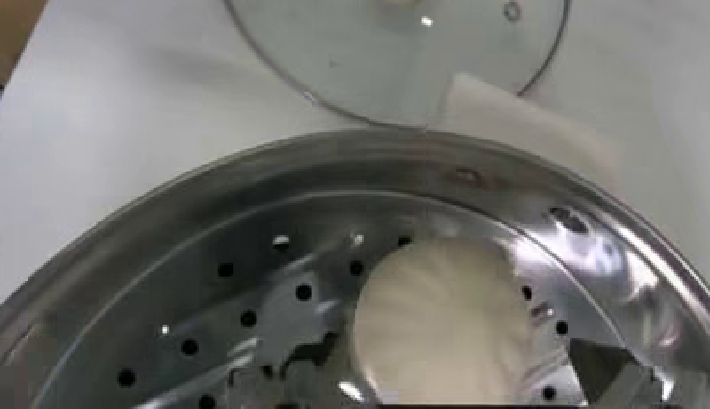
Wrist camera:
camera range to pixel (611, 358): 18.4 centimeters
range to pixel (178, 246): 25.2 centimeters
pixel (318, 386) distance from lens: 16.1 centimeters
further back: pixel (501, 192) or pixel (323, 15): pixel (323, 15)
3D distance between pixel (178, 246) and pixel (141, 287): 2.3 centimeters
